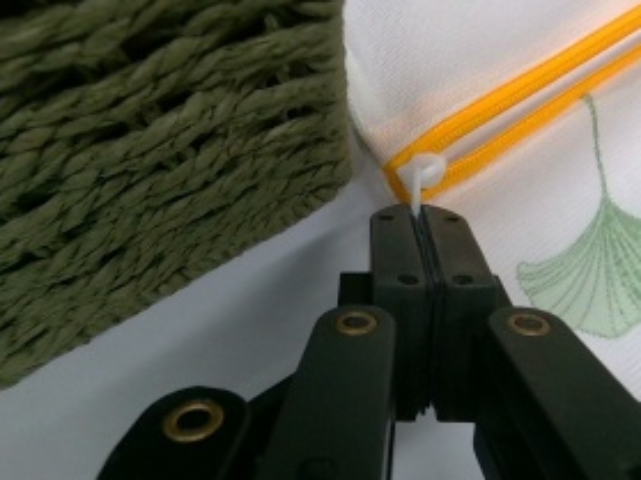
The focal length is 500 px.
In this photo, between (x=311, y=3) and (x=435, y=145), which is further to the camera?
(x=435, y=145)

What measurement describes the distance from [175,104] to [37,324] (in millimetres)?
58

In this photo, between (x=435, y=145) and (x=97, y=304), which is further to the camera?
(x=435, y=145)

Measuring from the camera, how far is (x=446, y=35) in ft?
0.477

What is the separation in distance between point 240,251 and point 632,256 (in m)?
0.104

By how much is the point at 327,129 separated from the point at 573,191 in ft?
0.258

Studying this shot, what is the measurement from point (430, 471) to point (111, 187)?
0.306ft

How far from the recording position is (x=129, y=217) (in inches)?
3.50

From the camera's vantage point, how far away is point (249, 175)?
0.099m

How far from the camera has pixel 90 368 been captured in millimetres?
127

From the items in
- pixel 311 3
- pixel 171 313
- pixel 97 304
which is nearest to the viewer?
pixel 311 3

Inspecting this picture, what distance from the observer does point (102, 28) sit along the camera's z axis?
0.190 feet

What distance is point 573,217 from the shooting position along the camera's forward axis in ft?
0.426

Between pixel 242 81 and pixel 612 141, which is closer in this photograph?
pixel 242 81

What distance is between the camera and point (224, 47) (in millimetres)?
68

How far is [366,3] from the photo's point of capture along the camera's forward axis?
0.149m

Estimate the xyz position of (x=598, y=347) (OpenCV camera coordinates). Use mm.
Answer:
(72, 28, 121)

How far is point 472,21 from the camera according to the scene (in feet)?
0.480

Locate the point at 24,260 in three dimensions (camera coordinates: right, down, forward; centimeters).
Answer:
(-4.8, 0.3, 8.7)

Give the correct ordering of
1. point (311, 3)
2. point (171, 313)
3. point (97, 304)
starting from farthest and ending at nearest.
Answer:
1. point (171, 313)
2. point (97, 304)
3. point (311, 3)

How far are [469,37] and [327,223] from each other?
2.81 inches

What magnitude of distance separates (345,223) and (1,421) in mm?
94

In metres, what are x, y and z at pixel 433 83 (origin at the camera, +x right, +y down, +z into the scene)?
(0.033, -0.045, 0.142)
